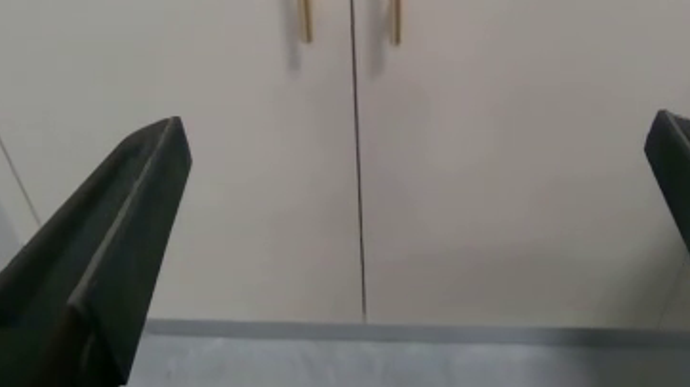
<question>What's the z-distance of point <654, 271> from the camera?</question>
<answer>77.2 centimeters</answer>
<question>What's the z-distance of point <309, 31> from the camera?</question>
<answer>56.2 centimeters</answer>
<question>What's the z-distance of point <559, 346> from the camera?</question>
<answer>95.5 centimeters</answer>
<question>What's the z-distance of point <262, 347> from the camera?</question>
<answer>98.0 centimeters</answer>
